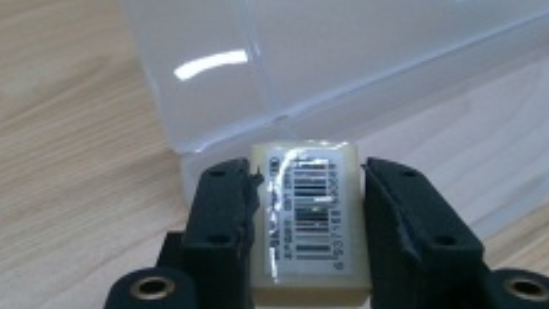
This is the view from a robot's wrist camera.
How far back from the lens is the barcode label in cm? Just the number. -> 10
